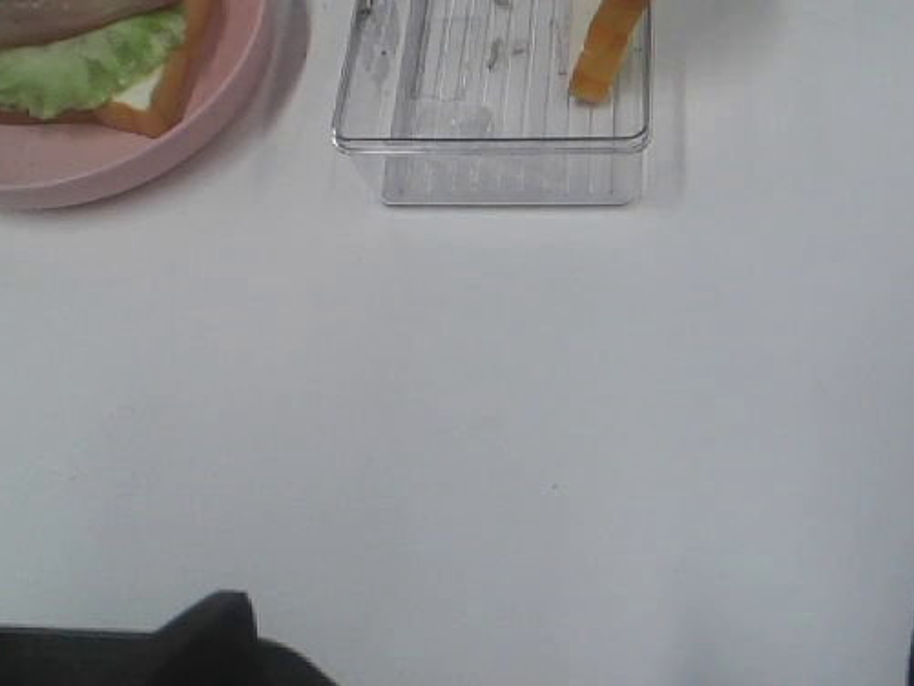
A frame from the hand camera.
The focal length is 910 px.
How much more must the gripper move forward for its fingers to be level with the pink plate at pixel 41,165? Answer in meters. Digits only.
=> 0.347
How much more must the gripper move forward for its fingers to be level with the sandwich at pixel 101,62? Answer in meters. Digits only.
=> 0.348
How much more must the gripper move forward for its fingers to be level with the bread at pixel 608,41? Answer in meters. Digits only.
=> 0.327
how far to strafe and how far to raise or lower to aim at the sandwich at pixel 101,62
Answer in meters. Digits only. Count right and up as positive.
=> [-0.205, 0.068]
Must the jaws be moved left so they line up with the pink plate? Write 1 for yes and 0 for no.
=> 1
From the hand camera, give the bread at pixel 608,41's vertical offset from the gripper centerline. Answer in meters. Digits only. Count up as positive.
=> 0.078
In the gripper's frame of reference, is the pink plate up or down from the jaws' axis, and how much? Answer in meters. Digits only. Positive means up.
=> 0.023
